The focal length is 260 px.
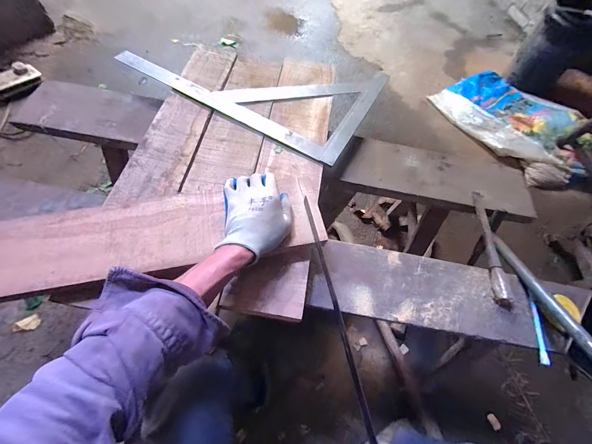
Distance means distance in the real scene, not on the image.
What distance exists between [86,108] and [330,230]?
2.704 ft

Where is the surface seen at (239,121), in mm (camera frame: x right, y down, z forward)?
(-127, -227, 597)

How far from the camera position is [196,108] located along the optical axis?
23.91 inches

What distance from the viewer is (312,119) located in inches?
24.62

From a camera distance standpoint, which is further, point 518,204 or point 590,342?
point 518,204

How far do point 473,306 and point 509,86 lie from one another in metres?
1.74

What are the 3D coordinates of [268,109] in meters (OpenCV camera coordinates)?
(-0.066, -0.271, 0.631)

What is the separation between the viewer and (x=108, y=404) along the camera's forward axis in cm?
22.0

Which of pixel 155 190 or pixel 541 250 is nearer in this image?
pixel 155 190

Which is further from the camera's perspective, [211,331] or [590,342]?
[590,342]

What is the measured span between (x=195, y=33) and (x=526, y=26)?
2.40 m

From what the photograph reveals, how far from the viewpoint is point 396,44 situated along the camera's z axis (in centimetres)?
176.3

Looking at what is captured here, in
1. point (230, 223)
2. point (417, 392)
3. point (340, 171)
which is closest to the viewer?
point (230, 223)

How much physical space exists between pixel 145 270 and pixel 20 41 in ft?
5.72

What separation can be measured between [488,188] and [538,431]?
740mm

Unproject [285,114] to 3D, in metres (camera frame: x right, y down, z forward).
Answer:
(-0.026, -0.258, 0.629)

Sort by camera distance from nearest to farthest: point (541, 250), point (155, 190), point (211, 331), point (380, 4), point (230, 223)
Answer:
point (211, 331)
point (230, 223)
point (155, 190)
point (541, 250)
point (380, 4)

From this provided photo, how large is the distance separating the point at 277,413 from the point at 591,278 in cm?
121.9

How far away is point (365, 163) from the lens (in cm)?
63.4

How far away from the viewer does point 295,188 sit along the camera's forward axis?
491 mm

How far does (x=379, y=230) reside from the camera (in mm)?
1102

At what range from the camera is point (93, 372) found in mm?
224

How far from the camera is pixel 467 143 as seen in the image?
1.37 meters
